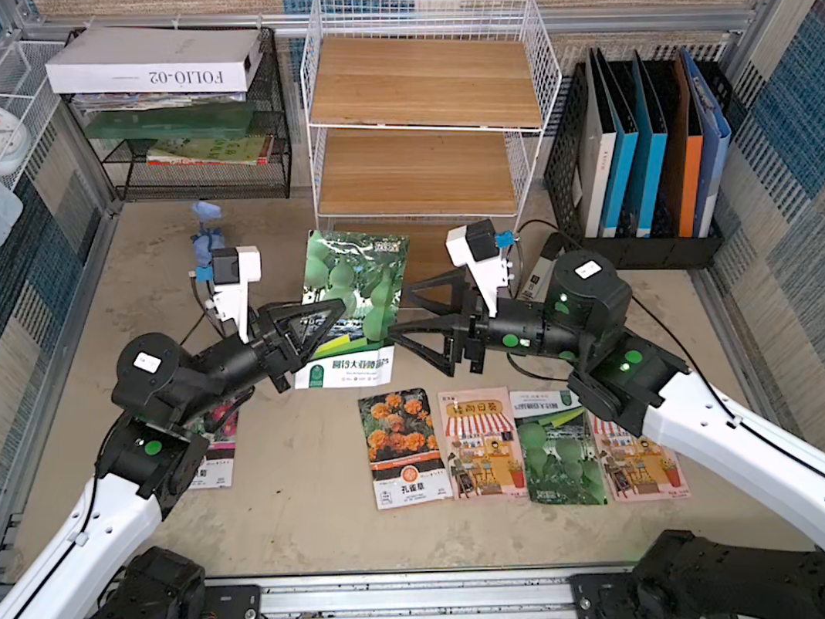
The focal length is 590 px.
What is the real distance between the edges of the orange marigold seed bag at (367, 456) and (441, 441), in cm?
11.5
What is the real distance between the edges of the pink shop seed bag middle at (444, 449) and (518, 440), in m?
0.115
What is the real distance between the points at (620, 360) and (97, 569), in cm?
49.6
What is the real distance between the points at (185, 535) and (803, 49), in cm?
115.0
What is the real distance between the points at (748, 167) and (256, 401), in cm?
92.5
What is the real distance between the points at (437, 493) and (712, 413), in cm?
44.3
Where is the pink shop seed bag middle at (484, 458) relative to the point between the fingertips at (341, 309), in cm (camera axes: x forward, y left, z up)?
24.4, -20.3, -25.0
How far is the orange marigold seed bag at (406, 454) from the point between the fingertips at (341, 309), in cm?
35.8
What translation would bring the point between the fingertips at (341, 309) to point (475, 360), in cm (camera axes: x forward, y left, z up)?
-4.2, -13.8, -4.7
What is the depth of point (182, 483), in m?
0.554
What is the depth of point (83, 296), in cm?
113.0
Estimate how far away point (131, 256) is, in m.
1.139
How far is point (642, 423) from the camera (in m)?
0.536
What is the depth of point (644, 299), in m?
1.061
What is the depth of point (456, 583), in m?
0.787
